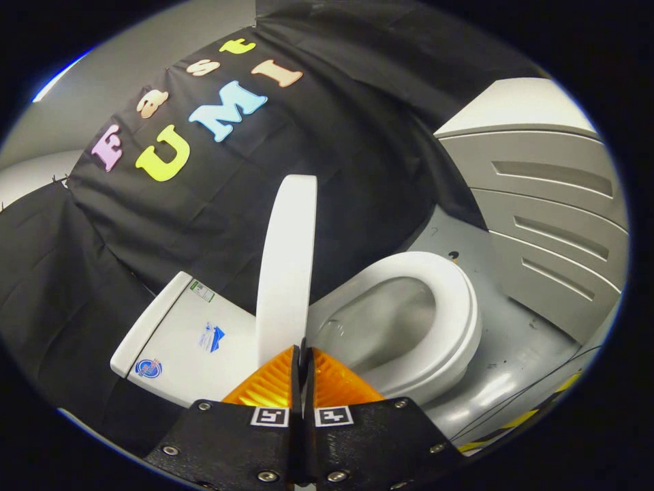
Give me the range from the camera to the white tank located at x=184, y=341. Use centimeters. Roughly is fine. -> Around 33 centimeters
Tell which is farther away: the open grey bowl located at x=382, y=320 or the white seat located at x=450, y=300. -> The open grey bowl
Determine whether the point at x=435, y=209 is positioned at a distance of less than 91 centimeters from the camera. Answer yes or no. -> No
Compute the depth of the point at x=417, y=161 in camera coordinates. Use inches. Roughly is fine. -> Around 44 inches
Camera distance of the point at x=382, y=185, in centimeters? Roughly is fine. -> Around 114 centimeters
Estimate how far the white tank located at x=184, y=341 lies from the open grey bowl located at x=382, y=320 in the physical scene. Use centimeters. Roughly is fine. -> Around 42 centimeters
